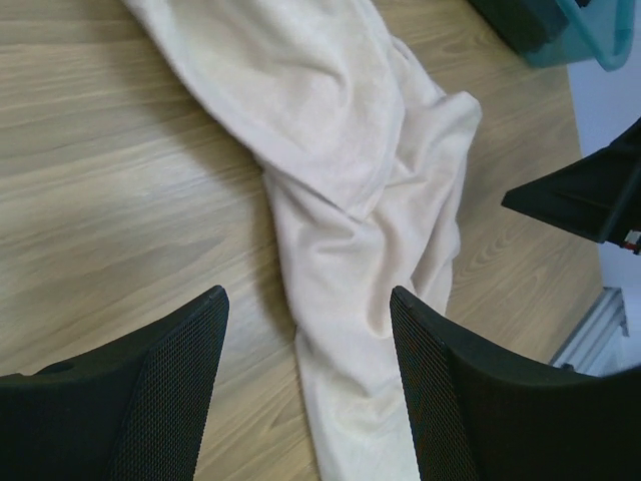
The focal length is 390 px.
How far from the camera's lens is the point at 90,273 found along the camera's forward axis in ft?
0.656

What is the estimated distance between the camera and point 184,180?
229 mm

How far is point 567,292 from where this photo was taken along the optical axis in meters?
0.542

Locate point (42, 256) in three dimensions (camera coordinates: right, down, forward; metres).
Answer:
(-0.136, 0.005, 0.188)

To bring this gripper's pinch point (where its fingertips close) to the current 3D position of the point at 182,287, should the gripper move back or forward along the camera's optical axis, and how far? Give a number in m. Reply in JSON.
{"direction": "forward", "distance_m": 0.079}

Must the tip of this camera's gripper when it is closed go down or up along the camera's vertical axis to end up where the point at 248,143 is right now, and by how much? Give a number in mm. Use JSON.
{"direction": "up", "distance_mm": 75}

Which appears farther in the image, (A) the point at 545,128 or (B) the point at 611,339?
(B) the point at 611,339

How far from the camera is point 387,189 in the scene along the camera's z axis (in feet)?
0.951

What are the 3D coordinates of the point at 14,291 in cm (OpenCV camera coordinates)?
(-14.5, 2.1, 18.2)

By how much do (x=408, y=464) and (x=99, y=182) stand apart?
32.8cm

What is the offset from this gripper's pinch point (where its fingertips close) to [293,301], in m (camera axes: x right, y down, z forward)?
(-0.012, 0.017, 0.099)

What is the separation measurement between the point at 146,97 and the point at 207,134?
38mm

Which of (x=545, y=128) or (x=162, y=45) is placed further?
(x=545, y=128)

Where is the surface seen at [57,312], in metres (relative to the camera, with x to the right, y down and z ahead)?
(-0.131, 0.033, 0.191)

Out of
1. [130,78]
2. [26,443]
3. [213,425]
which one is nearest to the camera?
[26,443]

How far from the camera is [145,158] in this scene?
0.216 meters

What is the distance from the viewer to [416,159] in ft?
0.926

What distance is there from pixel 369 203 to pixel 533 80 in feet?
1.188

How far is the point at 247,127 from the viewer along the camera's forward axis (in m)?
0.222

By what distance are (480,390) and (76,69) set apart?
23.1 cm

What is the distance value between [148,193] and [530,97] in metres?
0.467

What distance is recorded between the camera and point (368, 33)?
0.248 m

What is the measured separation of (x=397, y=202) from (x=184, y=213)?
0.152 metres

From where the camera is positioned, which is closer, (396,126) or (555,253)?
(396,126)

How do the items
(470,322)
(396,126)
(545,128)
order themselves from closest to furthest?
(396,126) < (470,322) < (545,128)

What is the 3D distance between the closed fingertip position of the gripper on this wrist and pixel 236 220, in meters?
0.116

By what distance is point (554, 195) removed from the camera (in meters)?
0.286
